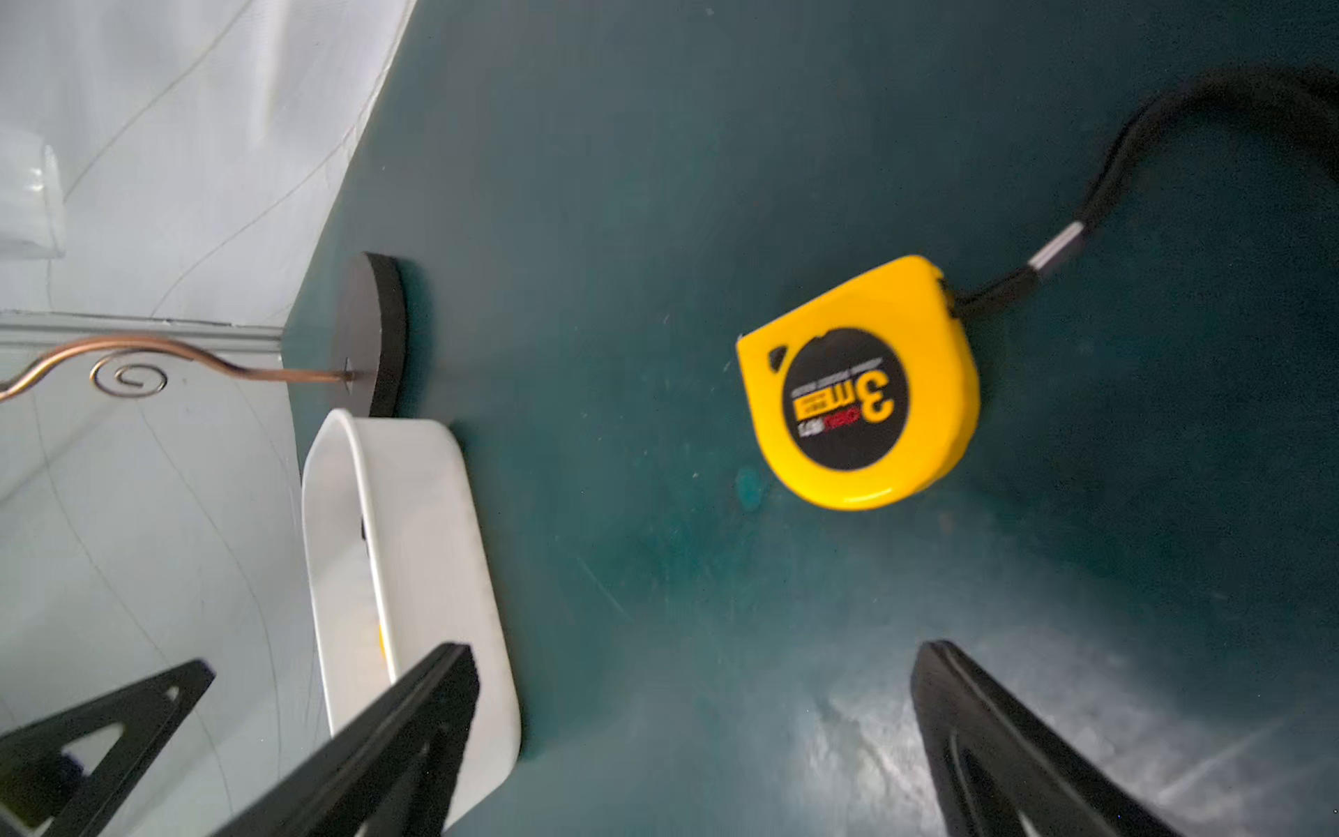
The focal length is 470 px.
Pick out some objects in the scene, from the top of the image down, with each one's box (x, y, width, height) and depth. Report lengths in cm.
- copper wire stand: [0, 253, 405, 164], 39.4 cm
- yellow tape measure: [736, 256, 243, 255], 11.9 cm
- white plastic container: [302, 409, 218, 417], 26.1 cm

